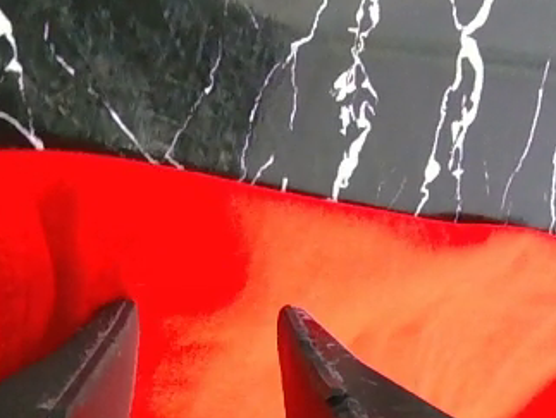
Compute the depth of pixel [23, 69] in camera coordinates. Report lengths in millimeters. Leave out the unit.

120

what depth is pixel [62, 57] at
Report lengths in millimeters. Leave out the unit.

125

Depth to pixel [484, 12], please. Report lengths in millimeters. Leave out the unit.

212

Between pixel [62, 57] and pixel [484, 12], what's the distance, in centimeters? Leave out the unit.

13.9

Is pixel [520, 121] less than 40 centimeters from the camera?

Yes

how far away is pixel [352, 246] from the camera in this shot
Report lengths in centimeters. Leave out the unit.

19.4

